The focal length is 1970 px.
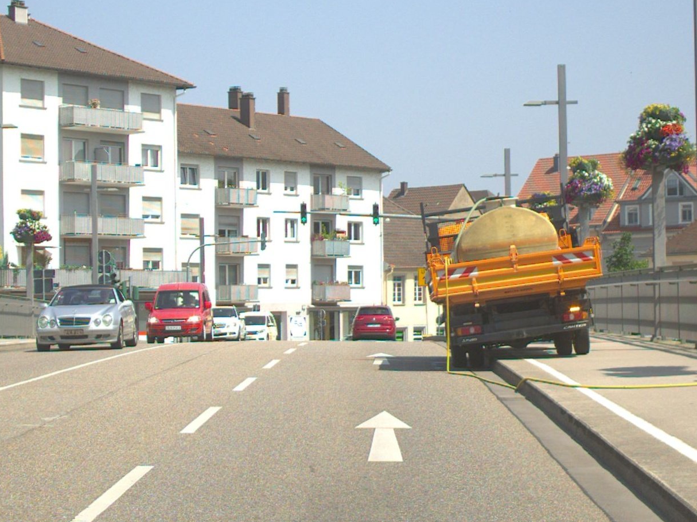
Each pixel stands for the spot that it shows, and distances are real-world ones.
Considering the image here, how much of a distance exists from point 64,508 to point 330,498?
5.81 ft

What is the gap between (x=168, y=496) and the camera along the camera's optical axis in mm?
12610

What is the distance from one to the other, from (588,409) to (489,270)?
9.55 m

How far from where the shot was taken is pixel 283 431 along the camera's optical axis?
692 inches

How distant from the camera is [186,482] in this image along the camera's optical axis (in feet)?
43.9

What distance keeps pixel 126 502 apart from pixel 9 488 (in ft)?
3.73

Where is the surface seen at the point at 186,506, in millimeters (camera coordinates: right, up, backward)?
(-990, -1499, -12030)

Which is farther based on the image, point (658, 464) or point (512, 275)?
point (512, 275)

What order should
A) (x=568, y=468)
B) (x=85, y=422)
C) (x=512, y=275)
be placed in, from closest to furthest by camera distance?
(x=568, y=468) < (x=85, y=422) < (x=512, y=275)

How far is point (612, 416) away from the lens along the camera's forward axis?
17382mm

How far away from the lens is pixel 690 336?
33.0 m

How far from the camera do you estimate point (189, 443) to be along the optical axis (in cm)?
1635

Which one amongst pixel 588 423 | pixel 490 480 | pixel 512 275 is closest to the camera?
pixel 490 480

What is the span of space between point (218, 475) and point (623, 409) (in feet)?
17.8

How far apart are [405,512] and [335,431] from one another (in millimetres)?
5674

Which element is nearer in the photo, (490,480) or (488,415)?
(490,480)

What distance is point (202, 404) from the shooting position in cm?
2088

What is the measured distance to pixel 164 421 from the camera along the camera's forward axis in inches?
732

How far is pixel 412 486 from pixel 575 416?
523 cm

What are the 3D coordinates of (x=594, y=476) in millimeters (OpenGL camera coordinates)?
(1736, -1518, -13999)

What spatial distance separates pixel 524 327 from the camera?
2802cm

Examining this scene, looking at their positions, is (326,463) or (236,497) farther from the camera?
(326,463)

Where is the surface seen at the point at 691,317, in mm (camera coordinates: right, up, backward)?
(5690, -935, -32829)
